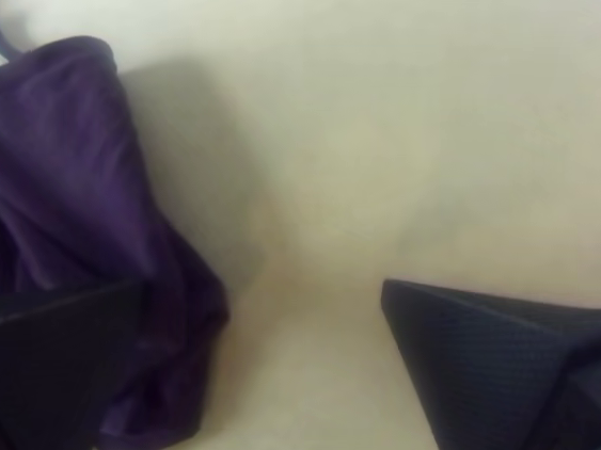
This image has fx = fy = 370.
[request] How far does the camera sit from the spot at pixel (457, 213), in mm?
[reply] 136mm
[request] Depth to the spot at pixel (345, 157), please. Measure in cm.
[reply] 14cm
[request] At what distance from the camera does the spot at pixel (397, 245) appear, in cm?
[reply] 14cm
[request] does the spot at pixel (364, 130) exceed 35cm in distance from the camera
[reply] No
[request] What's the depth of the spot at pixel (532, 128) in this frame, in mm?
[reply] 140mm
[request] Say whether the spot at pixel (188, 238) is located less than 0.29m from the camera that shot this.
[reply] Yes
